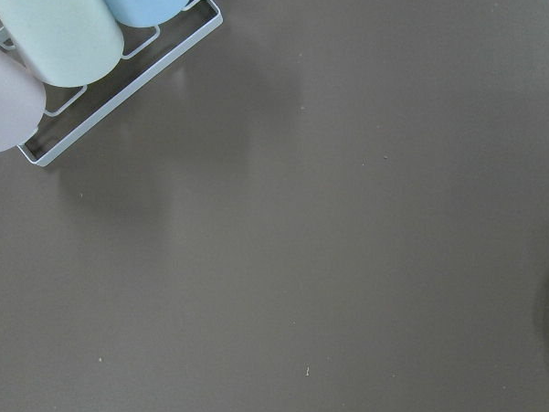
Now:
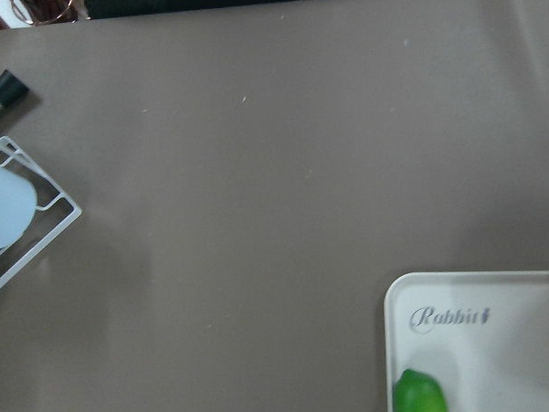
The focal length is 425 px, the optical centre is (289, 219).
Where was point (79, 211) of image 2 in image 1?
[221, 18]
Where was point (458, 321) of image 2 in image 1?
out of view
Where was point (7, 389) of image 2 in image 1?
[137, 204]
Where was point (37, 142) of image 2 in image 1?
out of view
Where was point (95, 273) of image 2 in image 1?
[236, 91]
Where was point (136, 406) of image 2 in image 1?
[275, 240]
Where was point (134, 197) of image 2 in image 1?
[285, 9]
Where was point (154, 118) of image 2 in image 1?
out of view
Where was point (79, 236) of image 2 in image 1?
[220, 47]
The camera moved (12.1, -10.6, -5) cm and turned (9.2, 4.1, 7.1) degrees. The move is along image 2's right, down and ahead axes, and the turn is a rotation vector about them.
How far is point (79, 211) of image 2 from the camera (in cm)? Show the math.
In image 1: (221, 18)
Lens distortion: small
With the camera's turn undone = (221, 18) rotated by (-9.2, -4.1, -7.1) degrees = (175, 105)
Disparity in y = 105 − 211 = -106 px
Pixels from centre = 105 − 219 = -114 px
Depth = (focal length × move down − pixels from centre × move ahead) / disparity = (425 × (-10.6) − (-114) × (-5)) / (-106) = (-4505 − 570) / (-106) = -5075 / (-106) = 47.9 cm
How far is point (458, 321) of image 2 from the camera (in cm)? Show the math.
In image 1: out of view, so can't triangulate
Estimated depth ≈ 45.6 cm
